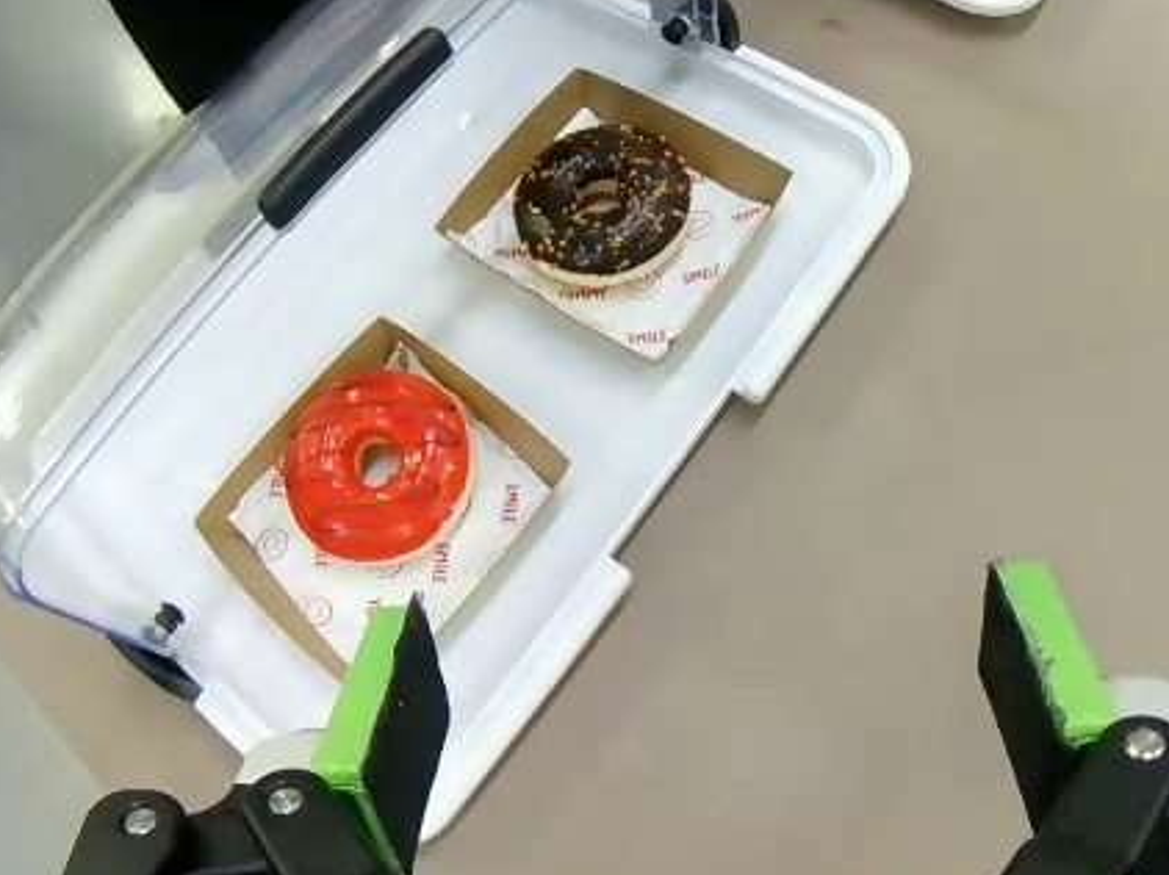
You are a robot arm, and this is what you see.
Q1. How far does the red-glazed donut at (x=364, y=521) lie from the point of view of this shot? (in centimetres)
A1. 43.6 centimetres

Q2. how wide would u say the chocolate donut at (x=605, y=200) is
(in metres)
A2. 0.091 metres

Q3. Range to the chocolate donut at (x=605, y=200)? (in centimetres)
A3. 51.8 centimetres

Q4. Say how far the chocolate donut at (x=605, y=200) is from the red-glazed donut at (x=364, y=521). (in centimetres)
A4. 20.3 centimetres

